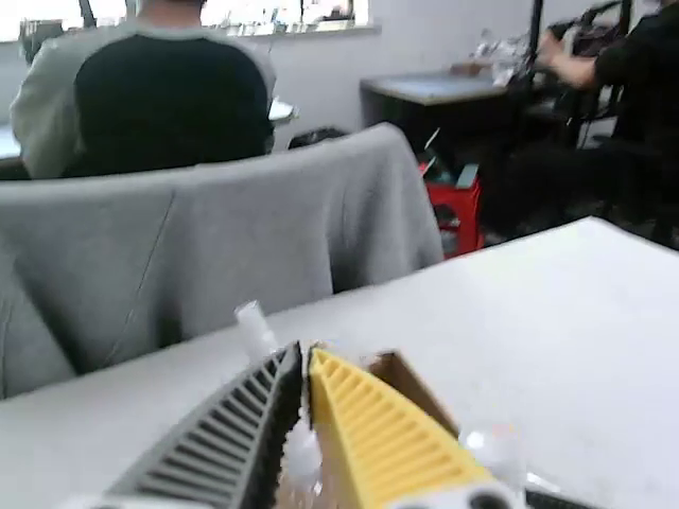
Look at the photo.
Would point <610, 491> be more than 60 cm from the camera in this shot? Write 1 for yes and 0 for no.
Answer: 0
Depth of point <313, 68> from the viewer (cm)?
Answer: 265.0 cm.
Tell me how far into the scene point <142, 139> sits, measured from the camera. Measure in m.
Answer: 0.759 m.
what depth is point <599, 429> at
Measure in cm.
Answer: 44.4 cm.
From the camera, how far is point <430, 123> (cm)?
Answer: 227.1 cm.
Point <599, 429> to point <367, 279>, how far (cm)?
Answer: 34.3 cm.
